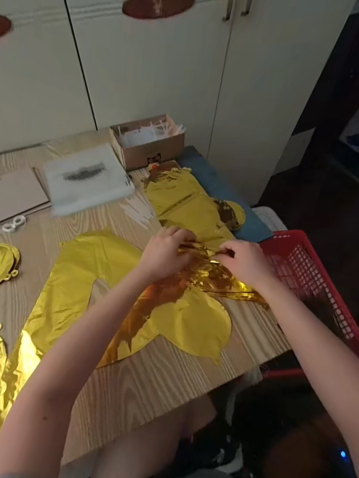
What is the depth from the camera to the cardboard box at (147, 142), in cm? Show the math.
Edges: (112, 146), (185, 129)
Physical size parallel to the image plane ≈ 21.5 cm
Apparent size = √((185 − 112)² + (146 − 129)²) = 75 px
Focal length ≈ 230 px
Distance = focal length × physical size ÷ apparent size = 230 × 21.5 ÷ 75 = 65.9 cm
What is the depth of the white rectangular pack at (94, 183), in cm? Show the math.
Edges: (48, 194), (124, 169)
Physical size parallel to the image plane ≈ 22.0 cm
Apparent size = √((124 − 48)² + (194 − 169)²) = 80 px
Distance = focal length × physical size ÷ apparent size = 230 × 22.0 ÷ 80 = 63.2 cm
